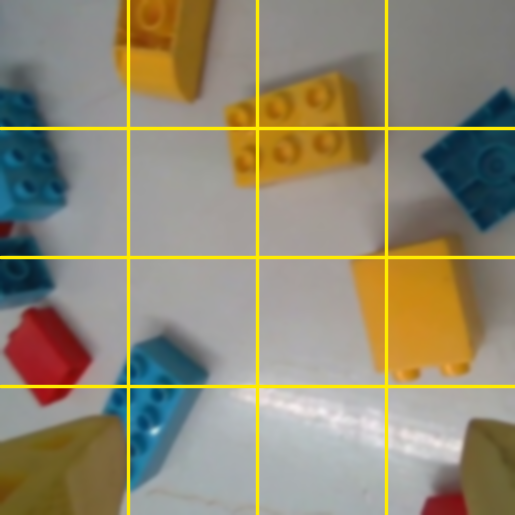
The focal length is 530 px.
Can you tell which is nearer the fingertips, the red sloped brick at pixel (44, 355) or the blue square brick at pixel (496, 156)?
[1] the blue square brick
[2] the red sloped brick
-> [1] the blue square brick
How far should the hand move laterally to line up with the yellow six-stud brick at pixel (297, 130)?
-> 0.001m right
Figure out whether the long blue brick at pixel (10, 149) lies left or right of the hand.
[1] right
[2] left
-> [2] left
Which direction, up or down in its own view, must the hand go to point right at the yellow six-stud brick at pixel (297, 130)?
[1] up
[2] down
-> [1] up
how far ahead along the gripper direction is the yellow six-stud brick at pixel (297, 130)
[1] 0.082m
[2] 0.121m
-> [2] 0.121m
